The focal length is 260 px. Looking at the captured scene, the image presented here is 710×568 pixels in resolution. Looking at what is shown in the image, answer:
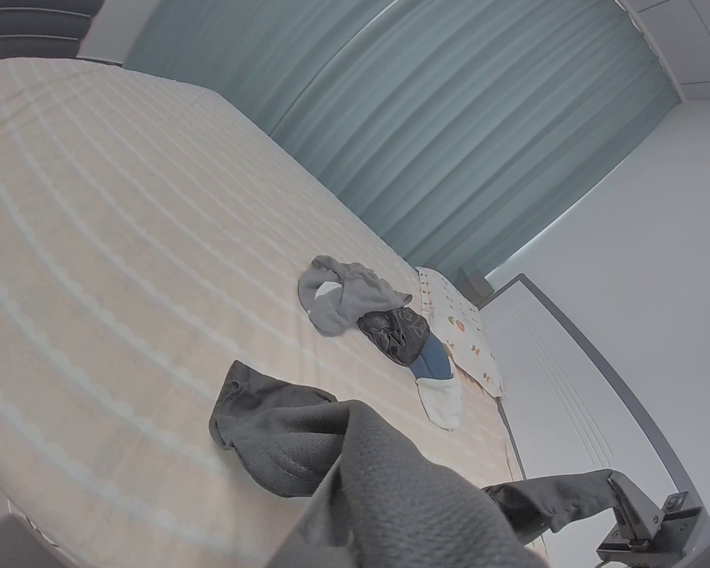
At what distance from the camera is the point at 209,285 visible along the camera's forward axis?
0.393 metres

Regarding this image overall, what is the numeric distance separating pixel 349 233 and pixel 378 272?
0.205 meters

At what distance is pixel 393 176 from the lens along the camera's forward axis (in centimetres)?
156.7

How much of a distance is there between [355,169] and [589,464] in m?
1.771

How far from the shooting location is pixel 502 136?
4.412ft

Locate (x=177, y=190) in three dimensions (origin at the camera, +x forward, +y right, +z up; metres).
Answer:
(0.478, -0.364, 0.196)

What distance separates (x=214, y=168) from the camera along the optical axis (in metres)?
0.646

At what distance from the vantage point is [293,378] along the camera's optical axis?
38.5 centimetres

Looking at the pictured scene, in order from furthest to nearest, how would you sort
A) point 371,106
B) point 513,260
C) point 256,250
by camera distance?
point 513,260
point 371,106
point 256,250

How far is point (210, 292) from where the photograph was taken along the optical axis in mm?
385

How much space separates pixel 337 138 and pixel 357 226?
69.1cm

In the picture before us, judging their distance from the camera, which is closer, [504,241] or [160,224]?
[160,224]

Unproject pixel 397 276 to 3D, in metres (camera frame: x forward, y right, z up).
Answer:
(1.125, 0.182, 0.032)

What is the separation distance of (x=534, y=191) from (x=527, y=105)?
0.542 meters

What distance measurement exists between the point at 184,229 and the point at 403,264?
1102mm

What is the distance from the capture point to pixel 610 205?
3.574ft

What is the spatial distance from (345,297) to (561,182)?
1742 millimetres

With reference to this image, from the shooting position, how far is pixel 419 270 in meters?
1.425

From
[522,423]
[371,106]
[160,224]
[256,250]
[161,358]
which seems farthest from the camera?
[371,106]

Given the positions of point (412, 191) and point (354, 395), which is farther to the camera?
point (412, 191)

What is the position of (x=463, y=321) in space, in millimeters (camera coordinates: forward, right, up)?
(1000, 435, -148)

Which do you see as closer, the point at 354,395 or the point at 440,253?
the point at 354,395

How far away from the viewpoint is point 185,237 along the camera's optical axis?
1.371ft
